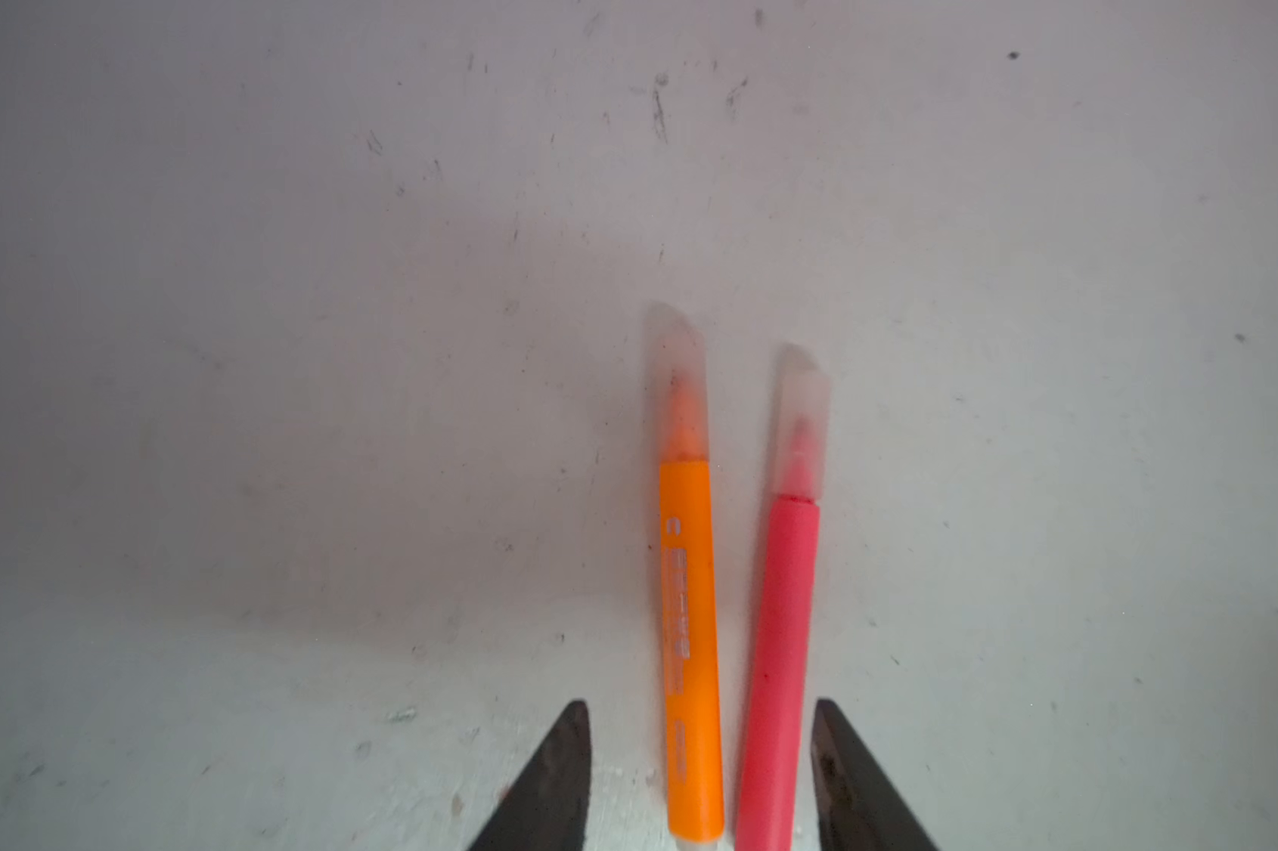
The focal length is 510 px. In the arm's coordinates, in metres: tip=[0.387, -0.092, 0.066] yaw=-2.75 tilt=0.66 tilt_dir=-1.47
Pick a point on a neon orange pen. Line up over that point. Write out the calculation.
Neon orange pen: at (688, 574)
Going straight down, the gripper lands at: (662, 668)
Gap right in the image ≈ 0.006 m
Gap up in the image ≈ 0.023 m
Image right, in the arm's axes = (cos(yaw), sin(yaw)) = (cos(-2.75), sin(-2.75)) = (-0.924, -0.382)
Image up, in the arm's axes = (-sin(yaw), cos(yaw)) = (0.382, -0.924)
Move = gap right · image right + gap up · image up = 0.006 · (-0.924, -0.382) + 0.023 · (0.382, -0.924) = (0.003, -0.024) m
Goal = tip + move = (0.387, -0.092) + (0.003, -0.024) = (0.390, -0.116) m
Length of the move = √(0.003² + (-0.024)²) = 0.024 m
Lined up before the move (within 0.02 m)? 0.024 ≥ 0.02, so no
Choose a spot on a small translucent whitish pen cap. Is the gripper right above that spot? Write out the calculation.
Small translucent whitish pen cap: at (798, 464)
Going straight down, the gripper lands at: (662, 668)
Gap right in the image ≈ 0.041 m
Gap up in the image ≈ 0.053 m
Image right, in the arm's axes = (cos(yaw), sin(yaw)) = (cos(-2.75), sin(-2.75)) = (-0.924, -0.382)
Image up, in the arm's axes = (-sin(yaw), cos(yaw)) = (0.382, -0.924)
Move = gap right · image right + gap up · image up = 0.041 · (-0.924, -0.382) + 0.053 · (0.382, -0.924) = (-0.018, -0.065) m
Goal = tip + move = (0.387, -0.092) + (-0.018, -0.065) = (0.369, -0.157) m
Length of the move = √((-0.018)² + (-0.065)²) = 0.067 m
Lined up (within 0.02 m)? 0.067 ≥ 0.02, so no
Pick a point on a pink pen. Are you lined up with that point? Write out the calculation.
Pink pen: at (783, 621)
Going straight down, the gripper lands at: (662, 668)
Gap right in the image ≈ 0.035 m
Gap up in the image ≈ 0.011 m
Image right, in the arm's axes = (cos(yaw), sin(yaw)) = (cos(-2.75), sin(-2.75)) = (-0.924, -0.382)
Image up, in the arm's axes = (-sin(yaw), cos(yaw)) = (0.382, -0.924)
Move = gap right · image right + gap up · image up = 0.035 · (-0.924, -0.382) + 0.011 · (0.382, -0.924) = (-0.028, -0.024) m
Goal = tip + move = (0.387, -0.092) + (-0.028, -0.024) = (0.359, -0.116) m
Length of the move = √((-0.028)² + (-0.024)²) = 0.037 m
Lined up (within 0.02 m)? 0.037 ≥ 0.02, so no
